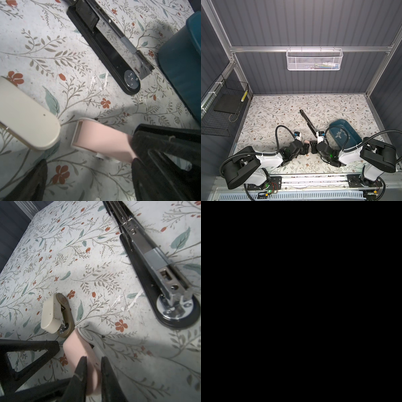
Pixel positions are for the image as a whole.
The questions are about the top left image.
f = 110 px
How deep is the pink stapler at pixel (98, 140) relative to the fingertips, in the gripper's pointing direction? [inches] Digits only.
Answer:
0.4
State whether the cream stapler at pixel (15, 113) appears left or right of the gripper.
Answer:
left
